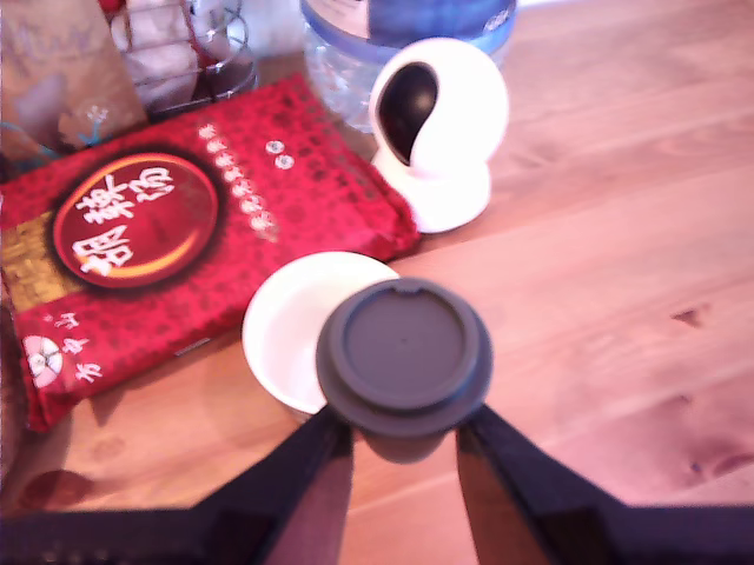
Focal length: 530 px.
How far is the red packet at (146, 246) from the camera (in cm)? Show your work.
Physical size: about 20.8 cm
Opposite edges: (14, 312), (346, 148)
Size in the image = sqrt((346 - 14)^2 + (312 - 148)^2) = 370 px
Distance from the camera = focal length * physical size / size in the image = 530 * 20.8 / 370 = 29.8 cm
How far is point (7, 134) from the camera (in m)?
0.323
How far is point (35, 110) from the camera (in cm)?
31.4
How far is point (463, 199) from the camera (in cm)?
34.2
